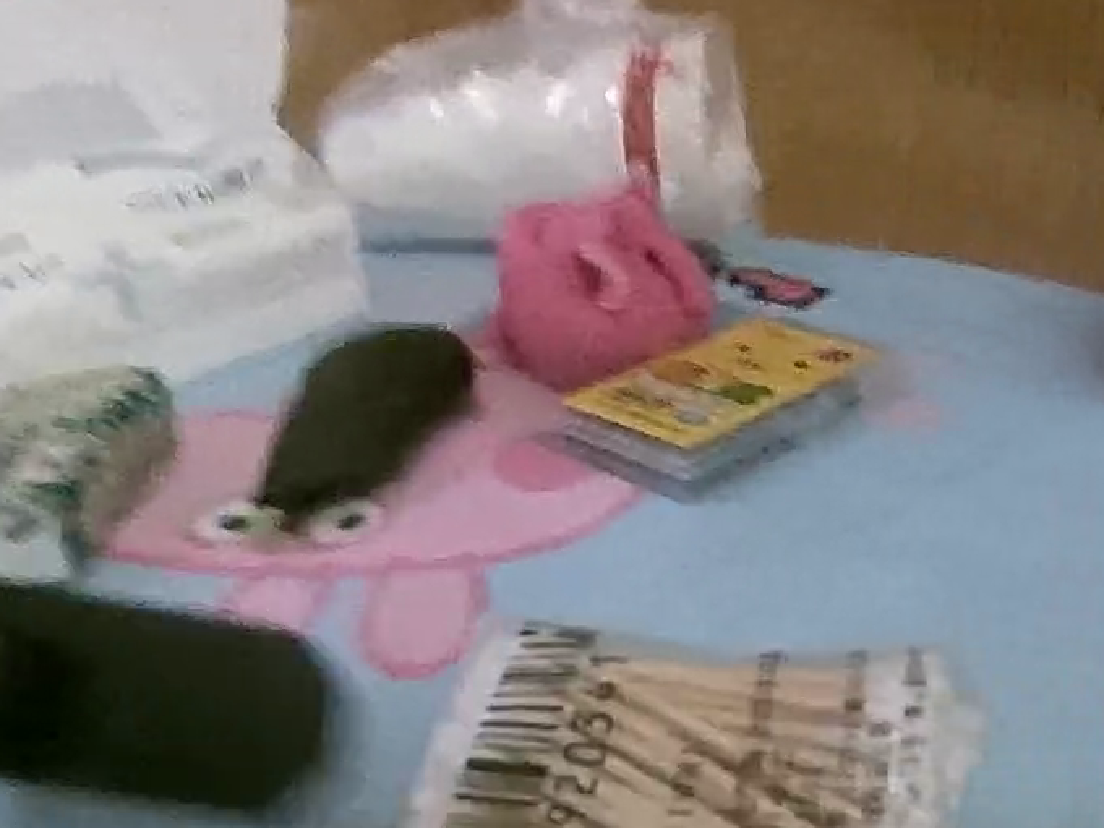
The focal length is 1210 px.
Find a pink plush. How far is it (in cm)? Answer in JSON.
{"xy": [602, 289], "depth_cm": 30.6}
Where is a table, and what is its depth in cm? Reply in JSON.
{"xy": [1088, 588], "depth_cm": 23.9}
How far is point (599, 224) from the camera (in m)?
0.305
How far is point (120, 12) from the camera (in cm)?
31.5
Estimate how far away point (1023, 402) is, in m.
0.313
